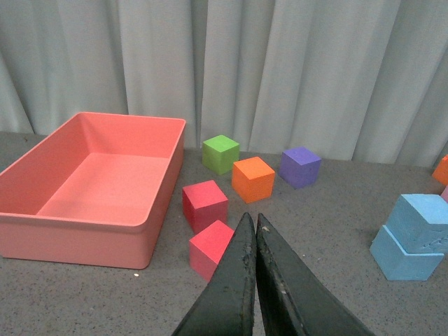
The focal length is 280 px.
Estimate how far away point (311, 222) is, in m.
0.512
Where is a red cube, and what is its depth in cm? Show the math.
Pixel: (209, 246)
Opposite edges: (194, 269), (220, 221)
Span in pixels = √((220 − 194)² + (269 − 221)²) = 55 px
Real span ≈ 7.9 cm
Distance = focal length × real span ÷ span in pixels = 280 × 7.9 ÷ 55 = 40.2 cm
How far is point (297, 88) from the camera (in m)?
0.629
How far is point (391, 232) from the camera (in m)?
0.418
